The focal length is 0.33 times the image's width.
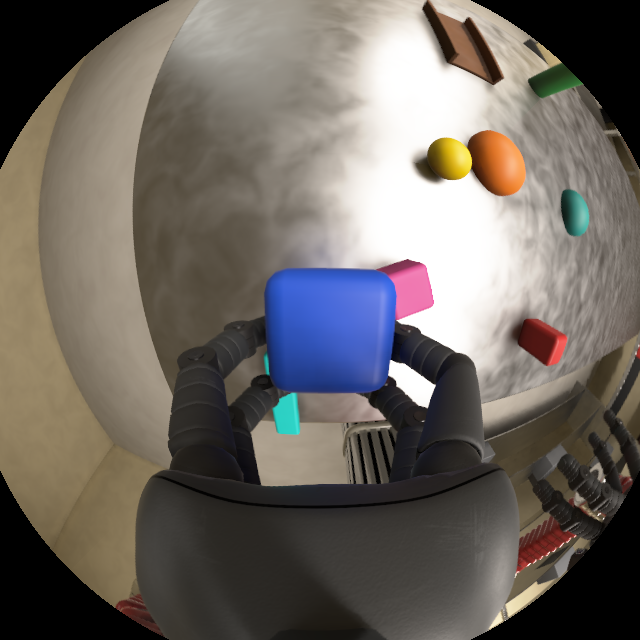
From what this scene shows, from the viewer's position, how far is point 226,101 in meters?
0.15

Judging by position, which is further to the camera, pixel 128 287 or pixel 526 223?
pixel 128 287

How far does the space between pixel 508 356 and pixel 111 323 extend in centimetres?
231.4

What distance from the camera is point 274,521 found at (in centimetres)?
2.0

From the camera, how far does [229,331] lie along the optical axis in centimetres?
9.8

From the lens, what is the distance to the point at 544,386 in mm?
1483

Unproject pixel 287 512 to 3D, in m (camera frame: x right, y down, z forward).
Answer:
(-0.005, 0.029, 0.022)

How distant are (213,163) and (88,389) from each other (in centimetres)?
357.4

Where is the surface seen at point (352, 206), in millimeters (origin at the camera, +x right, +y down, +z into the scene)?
(36, -126, 211)

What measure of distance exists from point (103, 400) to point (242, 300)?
10.611ft

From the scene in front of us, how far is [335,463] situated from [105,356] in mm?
2520

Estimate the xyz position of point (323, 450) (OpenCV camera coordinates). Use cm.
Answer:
(3.1, 113.7, 161.9)

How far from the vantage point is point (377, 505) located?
23 millimetres

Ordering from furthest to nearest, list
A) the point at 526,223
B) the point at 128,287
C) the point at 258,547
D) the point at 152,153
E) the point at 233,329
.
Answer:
the point at 128,287
the point at 526,223
the point at 152,153
the point at 233,329
the point at 258,547

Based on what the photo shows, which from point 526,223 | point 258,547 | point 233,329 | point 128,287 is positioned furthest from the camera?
point 128,287

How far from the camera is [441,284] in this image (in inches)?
9.53

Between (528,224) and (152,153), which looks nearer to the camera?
(152,153)

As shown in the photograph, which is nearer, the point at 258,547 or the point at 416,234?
the point at 258,547

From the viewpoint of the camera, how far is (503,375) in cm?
30.2

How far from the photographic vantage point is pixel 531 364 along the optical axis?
0.974ft

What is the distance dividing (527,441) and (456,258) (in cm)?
331.7

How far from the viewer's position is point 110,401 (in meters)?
1.58

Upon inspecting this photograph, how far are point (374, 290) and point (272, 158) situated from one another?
0.22m
